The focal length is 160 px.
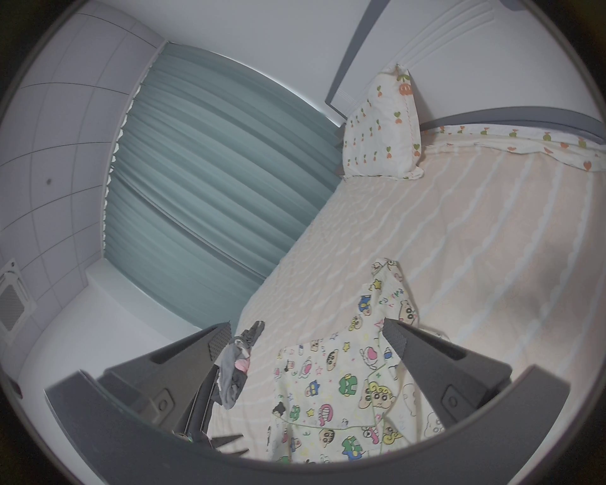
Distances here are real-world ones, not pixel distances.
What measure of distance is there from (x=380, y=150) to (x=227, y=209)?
55.19 inches

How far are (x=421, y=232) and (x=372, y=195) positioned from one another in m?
0.335

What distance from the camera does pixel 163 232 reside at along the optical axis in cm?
154.7

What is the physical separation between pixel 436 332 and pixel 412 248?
19.3 centimetres

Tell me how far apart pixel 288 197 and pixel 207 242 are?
99.7 centimetres

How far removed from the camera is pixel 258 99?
1121mm

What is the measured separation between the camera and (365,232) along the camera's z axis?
1.746 ft

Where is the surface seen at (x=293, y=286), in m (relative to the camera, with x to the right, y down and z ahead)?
(-0.045, 0.225, 0.818)

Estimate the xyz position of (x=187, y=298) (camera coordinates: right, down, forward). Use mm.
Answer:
(-1627, 789, 1948)

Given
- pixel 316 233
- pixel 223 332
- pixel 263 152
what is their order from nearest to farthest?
pixel 223 332 < pixel 316 233 < pixel 263 152

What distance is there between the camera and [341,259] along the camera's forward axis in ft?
1.906

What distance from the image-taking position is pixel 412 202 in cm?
40.4

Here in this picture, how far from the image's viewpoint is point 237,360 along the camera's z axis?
72.5cm

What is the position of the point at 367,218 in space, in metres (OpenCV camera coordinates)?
(0.237, -0.089, 0.570)

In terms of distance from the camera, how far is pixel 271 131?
1248 millimetres

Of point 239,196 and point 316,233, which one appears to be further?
point 239,196

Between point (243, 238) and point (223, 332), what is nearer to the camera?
point (223, 332)

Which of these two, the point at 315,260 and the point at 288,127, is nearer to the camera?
the point at 315,260

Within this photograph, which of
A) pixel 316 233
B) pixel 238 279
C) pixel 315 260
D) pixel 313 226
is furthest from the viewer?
pixel 238 279

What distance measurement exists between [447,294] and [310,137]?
4.978ft

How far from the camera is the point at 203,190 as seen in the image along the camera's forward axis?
4.596 ft

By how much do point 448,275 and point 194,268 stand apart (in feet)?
7.219

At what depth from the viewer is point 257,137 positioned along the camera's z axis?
1.250 meters
